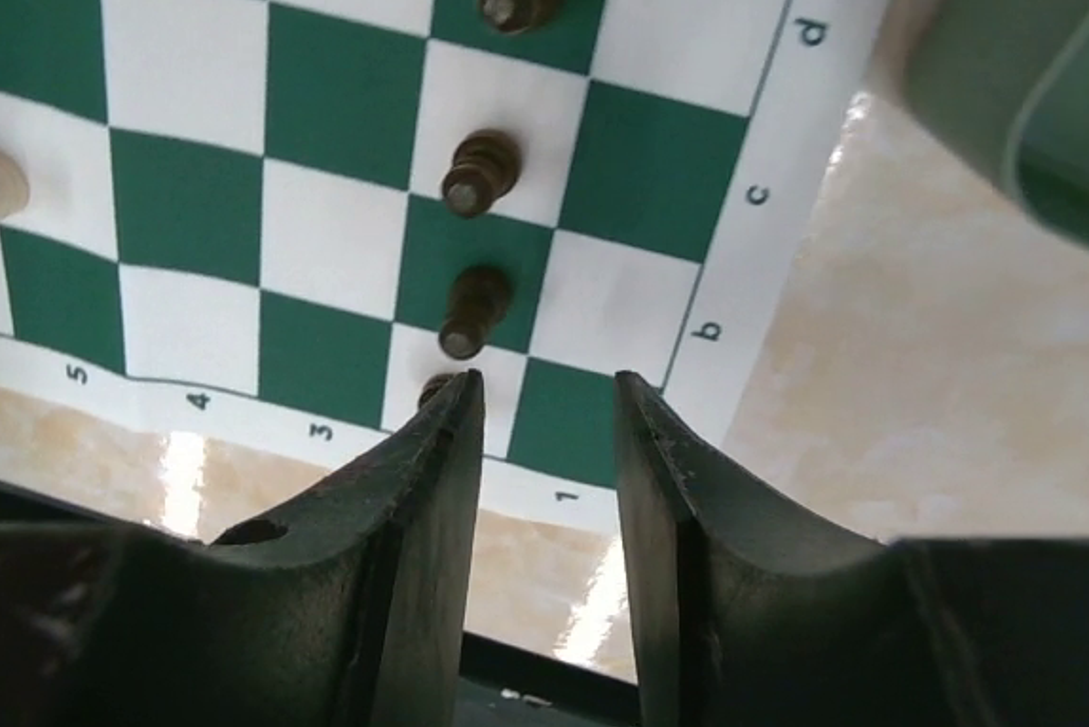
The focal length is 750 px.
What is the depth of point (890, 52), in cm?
15.7
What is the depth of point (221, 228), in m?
0.191
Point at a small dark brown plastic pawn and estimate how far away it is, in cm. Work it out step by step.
Location: (480, 295)
Opposite edges: (448, 304), (498, 321)
Span in pixels = √((498 - 448)² + (321 - 304)²) = 53 px
Real span ≈ 1.3 cm
Distance = focal length · real span / span in pixels = 750 · 1.3 / 53 = 18.4 cm
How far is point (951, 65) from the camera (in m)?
0.134
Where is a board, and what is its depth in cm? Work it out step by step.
Location: (232, 61)
Opposite edges: (29, 178), (820, 178)
Span in pixels = 820 - 29 = 791 px
Real span ≈ 19.8 cm
Distance = focal length · real span / span in pixels = 750 · 19.8 / 791 = 18.8 cm
